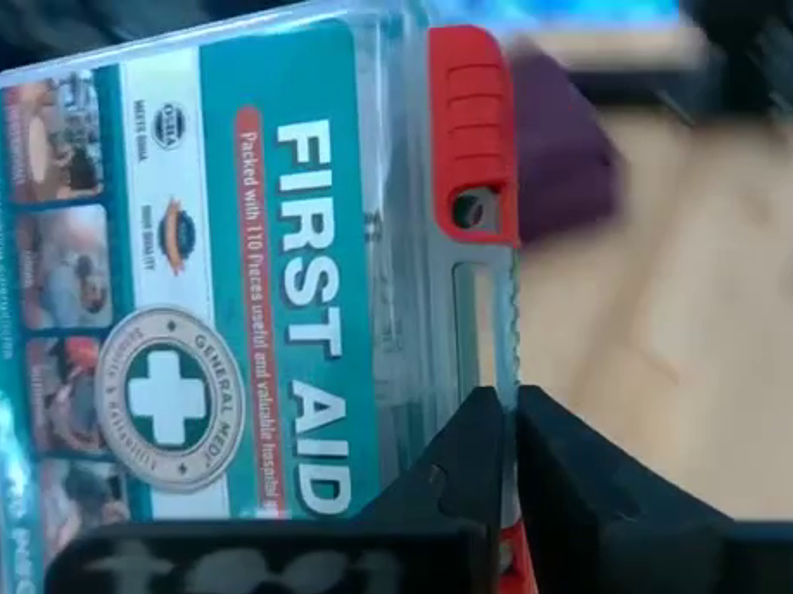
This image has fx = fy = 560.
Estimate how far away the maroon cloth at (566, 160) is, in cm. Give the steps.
Real size ~ 16.0 cm
Endpoints: (562, 68), (570, 228)
Size in pixels = sqrt((570 - 562)**2 + (228 - 68)**2) = 160 px
Depth = focal length * real size / size in pixels = 560 * 16.0 / 160 = 56.0 cm
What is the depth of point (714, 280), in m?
0.458
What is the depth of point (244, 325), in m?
0.115
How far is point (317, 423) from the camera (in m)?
0.111
